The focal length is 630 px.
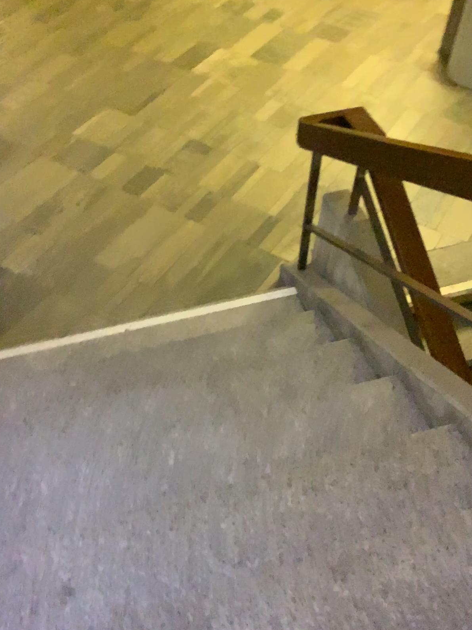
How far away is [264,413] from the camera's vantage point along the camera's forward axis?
7.55ft

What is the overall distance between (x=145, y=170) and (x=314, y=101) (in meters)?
1.48

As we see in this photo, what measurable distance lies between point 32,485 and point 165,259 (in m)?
1.82

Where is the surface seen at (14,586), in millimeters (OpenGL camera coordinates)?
(-597, -732, -1683)

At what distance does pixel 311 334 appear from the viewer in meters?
2.82

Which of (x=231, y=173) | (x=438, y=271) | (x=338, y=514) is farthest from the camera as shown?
(x=231, y=173)

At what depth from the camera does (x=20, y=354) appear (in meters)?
3.01

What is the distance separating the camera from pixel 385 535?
170 centimetres

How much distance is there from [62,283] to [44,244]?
14.5 inches

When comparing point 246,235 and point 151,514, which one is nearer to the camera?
point 151,514

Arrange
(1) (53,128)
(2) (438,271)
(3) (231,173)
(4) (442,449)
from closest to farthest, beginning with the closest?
(4) (442,449) < (2) (438,271) < (3) (231,173) < (1) (53,128)

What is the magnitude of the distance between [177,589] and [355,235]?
2.00m

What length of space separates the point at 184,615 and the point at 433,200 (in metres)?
3.04

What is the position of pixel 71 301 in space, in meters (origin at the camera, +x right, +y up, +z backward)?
(-0.88, 0.07, -3.36)

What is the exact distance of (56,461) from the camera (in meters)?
2.15

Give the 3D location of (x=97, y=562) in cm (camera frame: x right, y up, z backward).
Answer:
(-38, -68, -171)

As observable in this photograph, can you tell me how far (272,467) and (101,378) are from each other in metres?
0.99

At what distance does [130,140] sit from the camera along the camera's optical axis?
441 centimetres

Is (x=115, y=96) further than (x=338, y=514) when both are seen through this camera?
Yes

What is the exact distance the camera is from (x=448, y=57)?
16.1ft

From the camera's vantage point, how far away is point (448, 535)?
166 cm

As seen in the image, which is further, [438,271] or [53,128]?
[53,128]

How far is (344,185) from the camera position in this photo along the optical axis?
3695 mm
